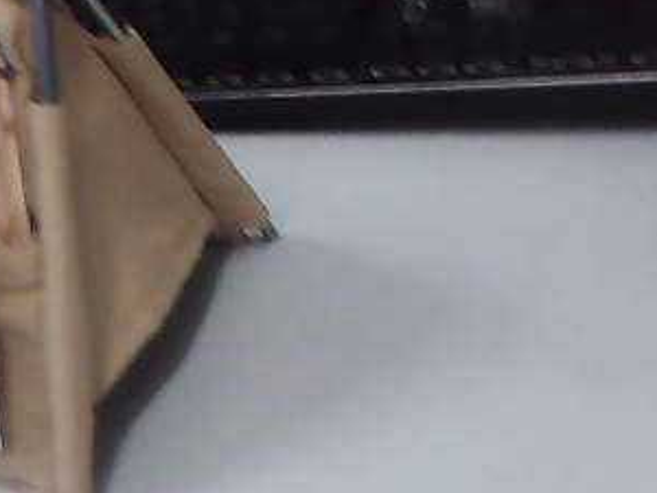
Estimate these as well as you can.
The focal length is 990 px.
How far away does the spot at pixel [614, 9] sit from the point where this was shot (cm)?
36.4 cm

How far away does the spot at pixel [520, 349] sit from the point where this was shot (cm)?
30.5 cm

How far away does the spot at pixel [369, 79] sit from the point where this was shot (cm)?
38.9 cm

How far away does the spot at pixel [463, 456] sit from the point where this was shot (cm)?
27.9 cm

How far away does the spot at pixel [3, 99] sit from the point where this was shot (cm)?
25.3 cm

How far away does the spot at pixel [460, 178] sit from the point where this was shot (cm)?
37.5 cm

